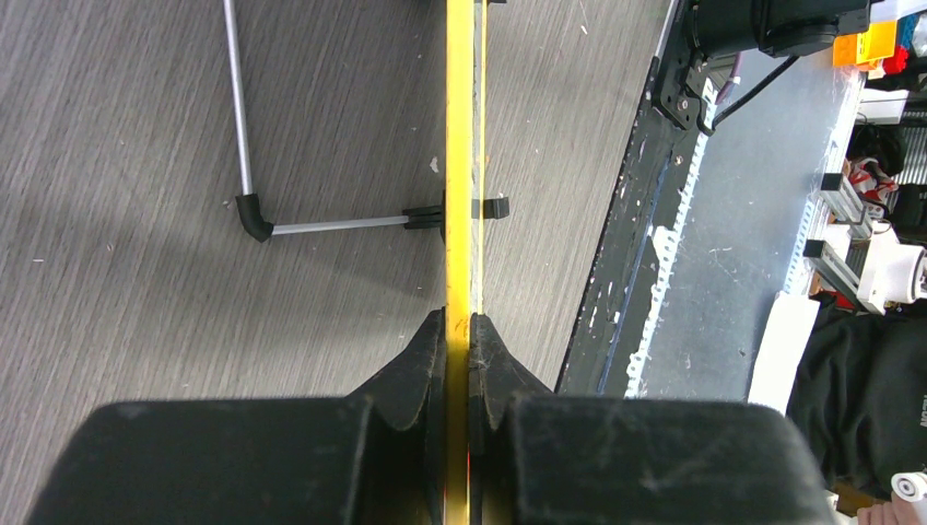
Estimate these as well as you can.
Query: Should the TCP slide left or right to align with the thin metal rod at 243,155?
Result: Left, no doubt.
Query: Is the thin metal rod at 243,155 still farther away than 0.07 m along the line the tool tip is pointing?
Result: yep
